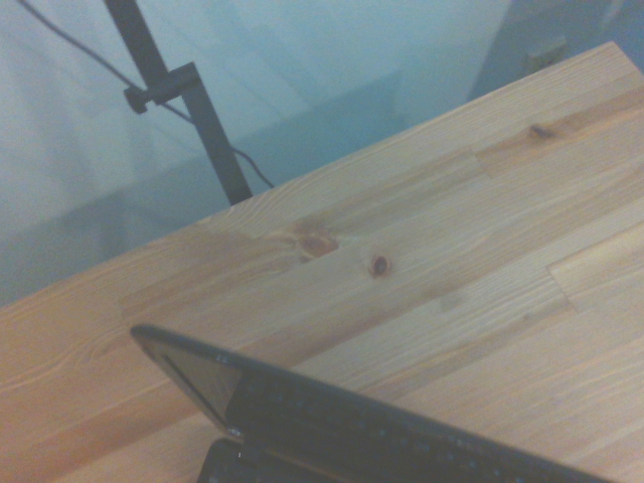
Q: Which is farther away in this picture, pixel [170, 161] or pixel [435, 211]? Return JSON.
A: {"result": "pixel [170, 161]"}
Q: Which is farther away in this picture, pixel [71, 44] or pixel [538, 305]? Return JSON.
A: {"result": "pixel [71, 44]"}
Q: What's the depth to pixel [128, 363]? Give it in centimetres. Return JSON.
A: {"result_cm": 49.6}
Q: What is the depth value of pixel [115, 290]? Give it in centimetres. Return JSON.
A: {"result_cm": 52.6}
